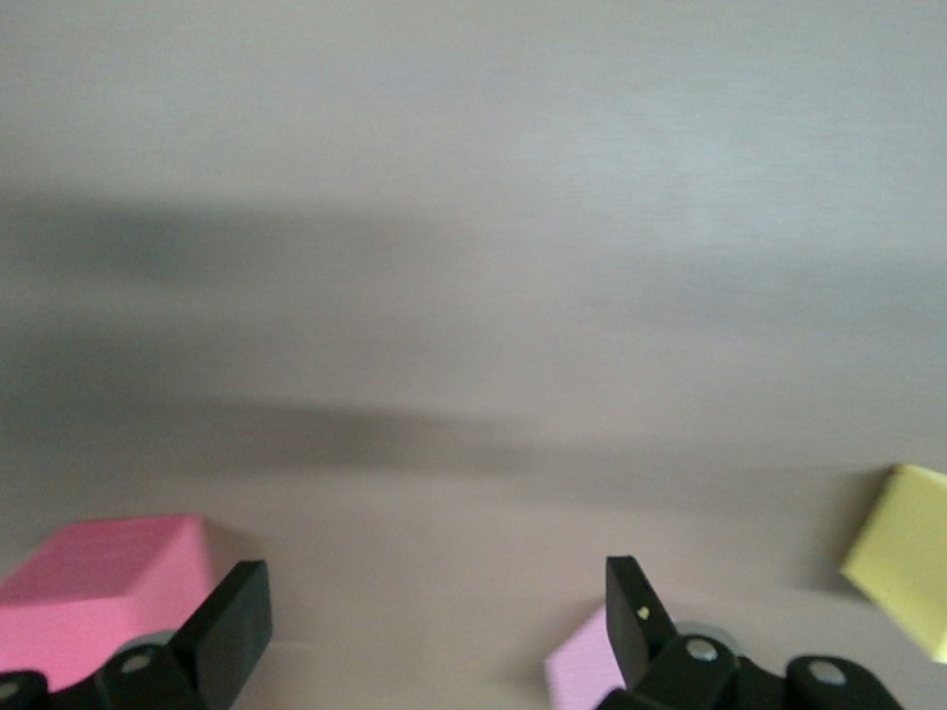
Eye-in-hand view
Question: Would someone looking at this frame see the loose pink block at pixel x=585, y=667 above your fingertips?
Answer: no

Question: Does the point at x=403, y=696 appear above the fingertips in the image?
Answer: no

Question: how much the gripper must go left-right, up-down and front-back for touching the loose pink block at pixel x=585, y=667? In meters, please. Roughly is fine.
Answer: right: 0.06 meters / down: 0.10 meters / forward: 0.10 meters

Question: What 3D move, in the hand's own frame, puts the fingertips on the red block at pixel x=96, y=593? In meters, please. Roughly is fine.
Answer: left: 0.13 meters / down: 0.03 meters / forward: 0.05 meters

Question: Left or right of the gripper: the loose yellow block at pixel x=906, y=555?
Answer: right

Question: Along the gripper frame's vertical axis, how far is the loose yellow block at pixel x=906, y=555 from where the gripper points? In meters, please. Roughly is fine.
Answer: down: 0.04 meters

